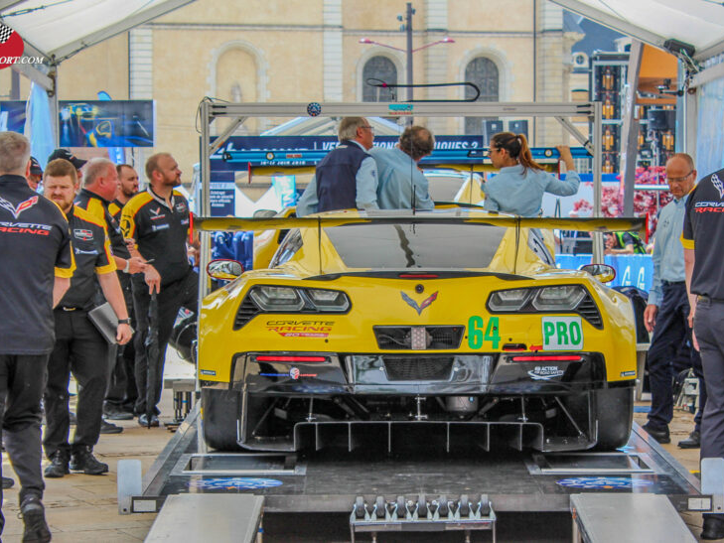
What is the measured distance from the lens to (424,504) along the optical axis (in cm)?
431

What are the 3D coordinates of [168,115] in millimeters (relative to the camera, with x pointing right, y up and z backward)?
(-10330, 8330, -62522)

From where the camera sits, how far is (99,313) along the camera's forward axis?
20.8 ft

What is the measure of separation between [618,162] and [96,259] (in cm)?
2122

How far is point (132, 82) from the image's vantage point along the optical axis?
210 feet

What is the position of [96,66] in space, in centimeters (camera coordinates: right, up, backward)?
(-1321, 1026, -5857)

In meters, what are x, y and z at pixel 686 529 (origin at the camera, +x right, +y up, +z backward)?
(1.16, -0.93, -4.11)

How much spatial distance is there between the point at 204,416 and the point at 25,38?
277 inches

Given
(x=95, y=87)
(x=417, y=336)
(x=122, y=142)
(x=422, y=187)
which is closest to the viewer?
(x=417, y=336)

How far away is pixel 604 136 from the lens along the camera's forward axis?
25733 millimetres

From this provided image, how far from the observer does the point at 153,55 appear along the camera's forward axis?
63666mm

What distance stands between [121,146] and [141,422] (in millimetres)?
11551

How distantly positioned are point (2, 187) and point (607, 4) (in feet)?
29.6

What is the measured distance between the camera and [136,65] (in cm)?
6368

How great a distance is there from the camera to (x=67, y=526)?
208 inches

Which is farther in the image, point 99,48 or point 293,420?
point 99,48

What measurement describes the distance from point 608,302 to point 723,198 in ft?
2.20

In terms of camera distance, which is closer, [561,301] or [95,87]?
[561,301]

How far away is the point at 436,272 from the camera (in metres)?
5.08

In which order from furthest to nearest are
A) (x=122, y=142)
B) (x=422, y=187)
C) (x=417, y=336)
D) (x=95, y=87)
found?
(x=95, y=87), (x=122, y=142), (x=422, y=187), (x=417, y=336)

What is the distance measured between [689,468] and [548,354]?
2.24 metres

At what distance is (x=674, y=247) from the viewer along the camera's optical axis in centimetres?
749

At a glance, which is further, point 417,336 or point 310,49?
point 310,49
